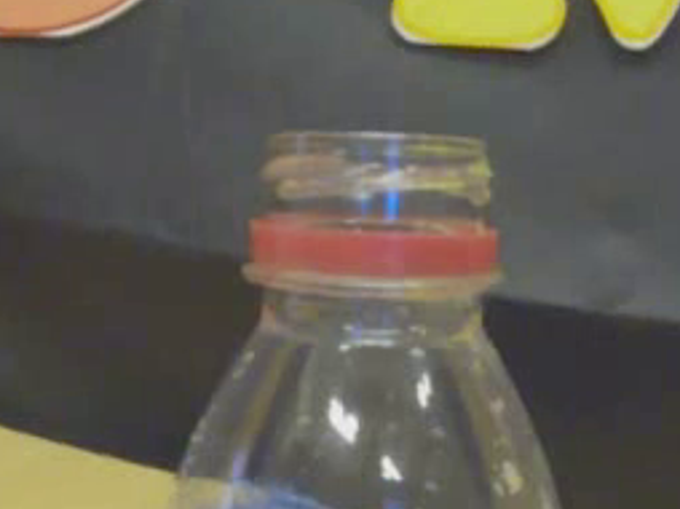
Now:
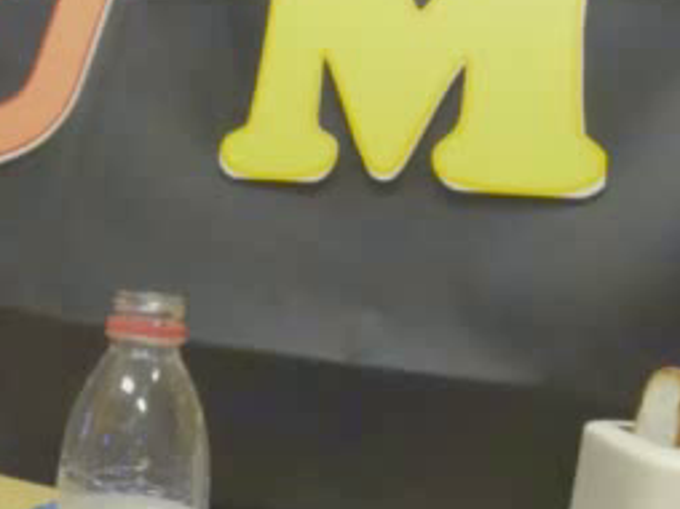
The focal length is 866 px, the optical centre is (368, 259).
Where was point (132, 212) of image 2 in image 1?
[267, 94]
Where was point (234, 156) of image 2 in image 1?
[413, 14]
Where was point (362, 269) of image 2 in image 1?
[605, 175]
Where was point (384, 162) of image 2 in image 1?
[635, 23]
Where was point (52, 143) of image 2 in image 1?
[150, 3]
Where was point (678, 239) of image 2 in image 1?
out of view
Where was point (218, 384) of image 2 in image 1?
hidden
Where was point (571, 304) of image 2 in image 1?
out of view
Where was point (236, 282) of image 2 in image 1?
hidden
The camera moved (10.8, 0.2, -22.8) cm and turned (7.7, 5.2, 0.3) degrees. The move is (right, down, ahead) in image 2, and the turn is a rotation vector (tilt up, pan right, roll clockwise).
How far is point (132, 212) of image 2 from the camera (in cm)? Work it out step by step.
Match in image 1: (267, 94)
Lens distortion: too large to triangulate
Depth by eye ≈ 84.1 cm
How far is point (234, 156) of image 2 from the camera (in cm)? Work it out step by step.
Match in image 1: (413, 14)
Lens distortion: too large to triangulate
Depth by eye ≈ 81.9 cm
